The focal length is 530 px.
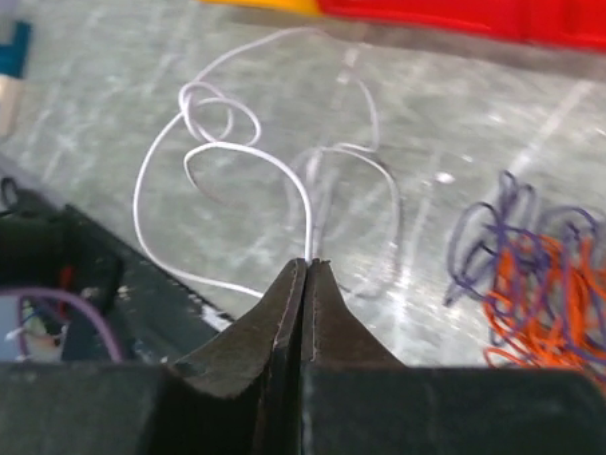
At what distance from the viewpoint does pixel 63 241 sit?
0.482 metres

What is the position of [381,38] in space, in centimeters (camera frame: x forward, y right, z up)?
(30.0, 4.6, 11.0)

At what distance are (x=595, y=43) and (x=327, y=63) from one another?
0.537ft

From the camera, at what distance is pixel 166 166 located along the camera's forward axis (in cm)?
41.8

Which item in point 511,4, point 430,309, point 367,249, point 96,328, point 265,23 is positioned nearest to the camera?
point 511,4

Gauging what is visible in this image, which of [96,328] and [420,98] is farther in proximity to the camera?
[96,328]

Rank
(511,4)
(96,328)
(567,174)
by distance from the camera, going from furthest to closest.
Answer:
(96,328)
(567,174)
(511,4)

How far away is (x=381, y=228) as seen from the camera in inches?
11.49

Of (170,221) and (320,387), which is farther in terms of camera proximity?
(170,221)

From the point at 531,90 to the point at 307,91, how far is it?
0.462ft

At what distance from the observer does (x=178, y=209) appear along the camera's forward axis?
1.329ft

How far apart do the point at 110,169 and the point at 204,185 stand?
0.419ft

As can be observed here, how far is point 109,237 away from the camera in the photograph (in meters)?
0.457

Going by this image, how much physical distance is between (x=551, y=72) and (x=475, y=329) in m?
0.128

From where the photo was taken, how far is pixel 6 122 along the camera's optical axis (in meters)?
0.596

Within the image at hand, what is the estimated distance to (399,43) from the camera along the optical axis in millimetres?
293

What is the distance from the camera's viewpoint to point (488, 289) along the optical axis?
0.251 metres

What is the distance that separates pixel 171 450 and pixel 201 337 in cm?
34.9

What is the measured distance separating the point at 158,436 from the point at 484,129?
0.253 m

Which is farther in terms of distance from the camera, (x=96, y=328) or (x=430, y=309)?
(x=96, y=328)

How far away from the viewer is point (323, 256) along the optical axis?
1.037 ft

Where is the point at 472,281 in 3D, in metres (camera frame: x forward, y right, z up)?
(0.257, 0.084, -0.027)

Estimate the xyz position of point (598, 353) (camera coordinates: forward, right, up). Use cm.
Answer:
(21.9, 12.6, -5.4)
